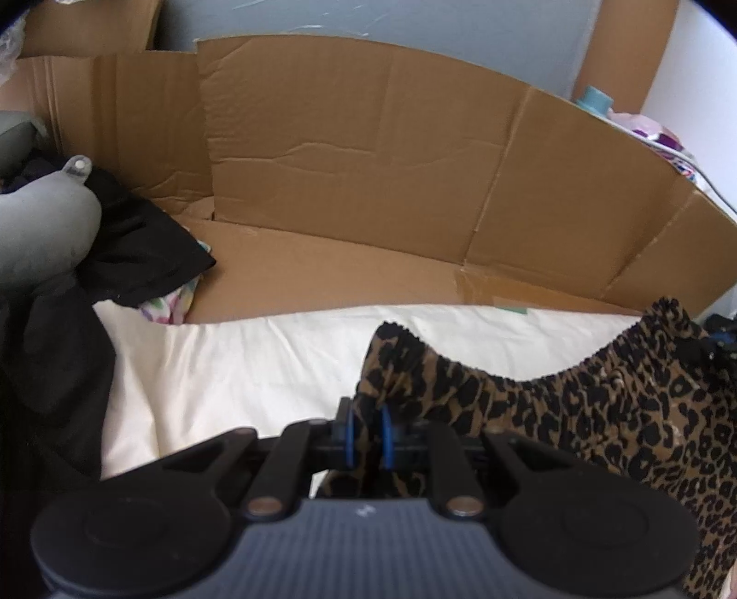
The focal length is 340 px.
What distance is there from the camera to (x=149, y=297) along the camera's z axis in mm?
230

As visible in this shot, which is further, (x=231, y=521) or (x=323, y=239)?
(x=323, y=239)

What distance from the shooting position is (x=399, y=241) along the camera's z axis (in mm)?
353

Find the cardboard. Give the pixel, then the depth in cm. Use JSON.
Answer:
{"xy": [369, 161], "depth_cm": 28.9}

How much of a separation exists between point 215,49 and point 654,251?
1.634 ft

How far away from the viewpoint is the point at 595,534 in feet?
0.134

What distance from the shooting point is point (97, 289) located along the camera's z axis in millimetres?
196

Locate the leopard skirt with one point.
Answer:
(599, 415)

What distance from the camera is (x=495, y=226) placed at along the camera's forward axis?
322mm

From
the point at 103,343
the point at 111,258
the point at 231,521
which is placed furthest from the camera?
the point at 111,258

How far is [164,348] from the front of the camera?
0.717ft

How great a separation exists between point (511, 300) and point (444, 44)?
288 mm

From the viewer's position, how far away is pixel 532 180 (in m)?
0.274

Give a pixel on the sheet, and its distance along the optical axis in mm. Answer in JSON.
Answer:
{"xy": [240, 369], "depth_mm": 227}

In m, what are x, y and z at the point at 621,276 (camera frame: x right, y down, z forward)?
(0.313, -0.053, 0.328)

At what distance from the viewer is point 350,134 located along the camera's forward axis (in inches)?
10.57

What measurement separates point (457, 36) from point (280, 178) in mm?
242

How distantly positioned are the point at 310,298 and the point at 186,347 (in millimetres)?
124

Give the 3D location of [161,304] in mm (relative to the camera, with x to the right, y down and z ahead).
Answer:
(-163, -13, 239)

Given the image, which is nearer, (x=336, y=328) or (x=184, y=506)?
(x=184, y=506)
